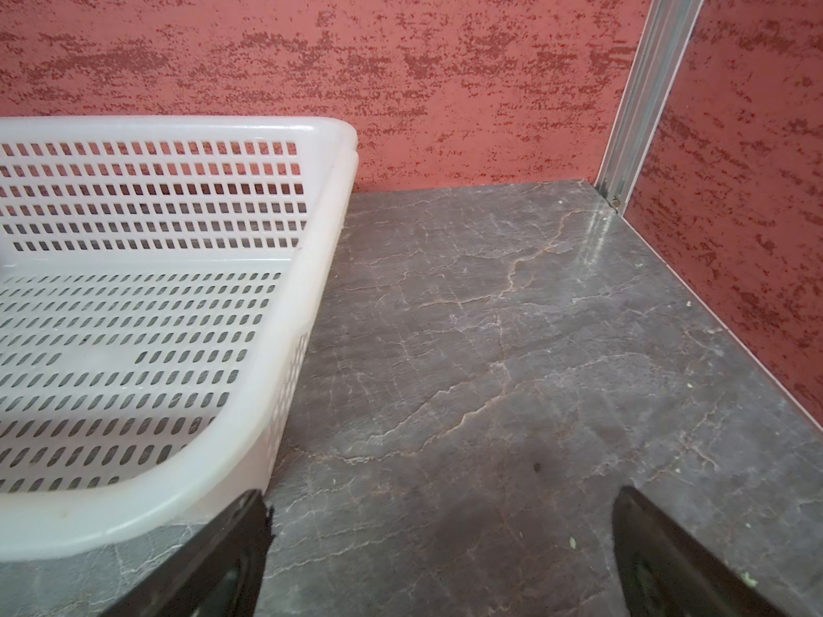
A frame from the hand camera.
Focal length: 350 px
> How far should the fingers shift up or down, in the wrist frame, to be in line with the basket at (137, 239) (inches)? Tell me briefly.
Looks like 0.2 inches up.
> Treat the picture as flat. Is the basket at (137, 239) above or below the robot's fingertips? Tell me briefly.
The basket at (137, 239) appears above the robot's fingertips in the picture.
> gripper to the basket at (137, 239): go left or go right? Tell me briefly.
Going by the photo, left.
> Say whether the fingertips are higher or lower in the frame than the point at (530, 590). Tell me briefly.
In the frame, the fingertips appear higher than the point at (530, 590).
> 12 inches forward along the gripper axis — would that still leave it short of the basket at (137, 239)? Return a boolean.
False
